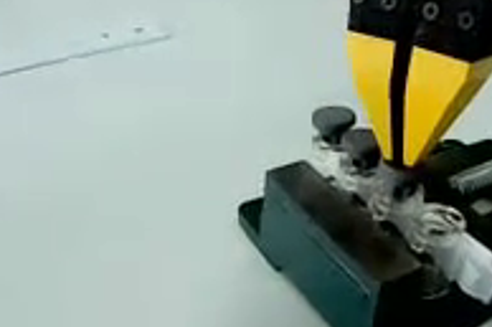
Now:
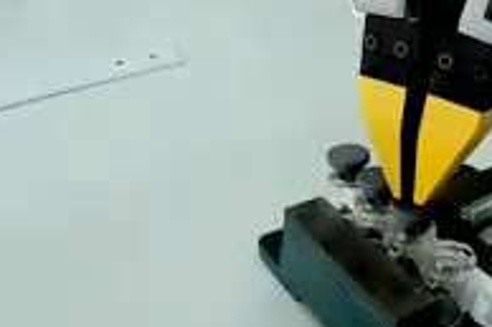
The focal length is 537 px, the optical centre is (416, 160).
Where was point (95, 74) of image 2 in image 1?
[79, 47]
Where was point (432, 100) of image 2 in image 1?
[419, 52]
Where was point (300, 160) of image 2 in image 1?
[284, 132]
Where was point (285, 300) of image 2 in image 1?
[265, 269]
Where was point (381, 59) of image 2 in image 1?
[369, 12]
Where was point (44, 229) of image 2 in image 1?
[20, 195]
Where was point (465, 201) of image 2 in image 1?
[453, 171]
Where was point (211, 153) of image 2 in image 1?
[194, 123]
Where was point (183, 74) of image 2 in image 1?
[169, 48]
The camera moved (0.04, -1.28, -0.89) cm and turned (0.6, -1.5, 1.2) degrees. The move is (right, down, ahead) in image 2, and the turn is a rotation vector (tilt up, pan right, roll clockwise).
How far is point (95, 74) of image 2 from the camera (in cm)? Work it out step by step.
Same point in image 1: (79, 47)
Lens distortion: too large to triangulate
Estimated depth ~ 43.2 cm
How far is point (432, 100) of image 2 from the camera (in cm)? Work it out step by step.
Same point in image 1: (419, 52)
Lens distortion: small
Without the rotation = (419, 52) rotated by (-0.6, 1.5, -1.2) degrees = (431, 58)
Parallax in y = 58 - 100 = -42 px
Pixels from centre = 58 - 160 = -102 px
Depth = (focal length * move down - pixels from centre * move ahead) / parallax = (537 * (-1.28) - (-102) * (-0.89)) / (-42) = (-687.36 - 90.78) / (-42) = -778.14 / (-42) = 18.5 cm
